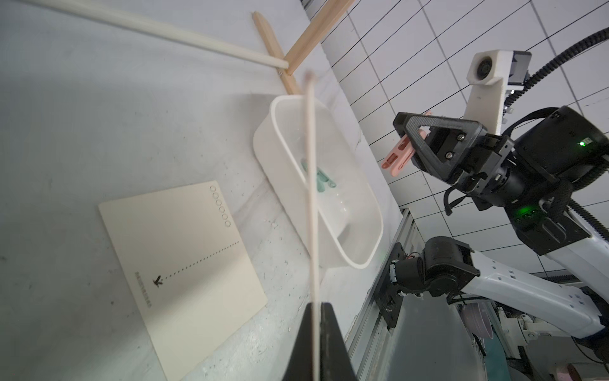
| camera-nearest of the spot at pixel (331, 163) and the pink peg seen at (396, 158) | The pink peg seen at (396, 158). |
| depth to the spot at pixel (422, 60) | 56.6 cm. |
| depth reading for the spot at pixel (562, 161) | 24.0 cm. |
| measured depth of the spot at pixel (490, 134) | 24.1 cm. |
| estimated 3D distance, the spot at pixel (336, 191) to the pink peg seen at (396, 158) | 15.7 cm. |
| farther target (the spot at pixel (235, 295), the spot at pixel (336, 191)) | The spot at pixel (336, 191). |
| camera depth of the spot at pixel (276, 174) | 27.5 cm. |
